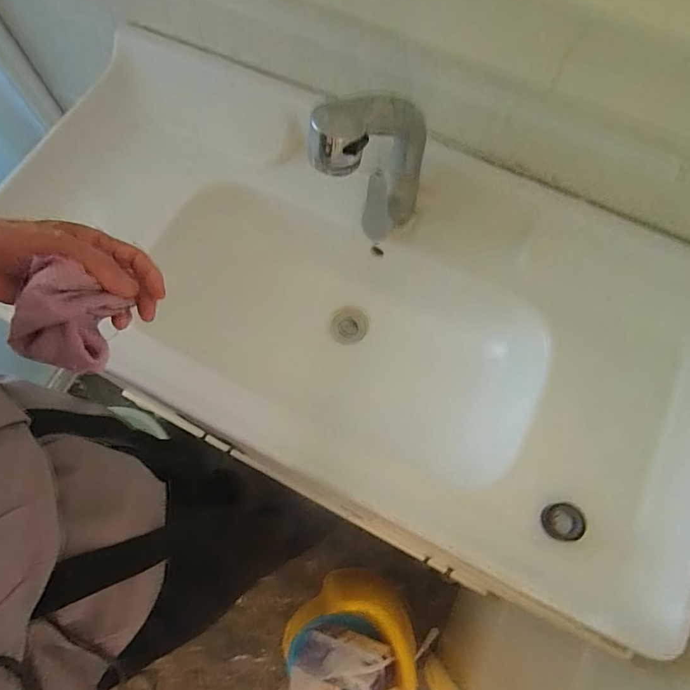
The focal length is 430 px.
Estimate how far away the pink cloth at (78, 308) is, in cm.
34.2
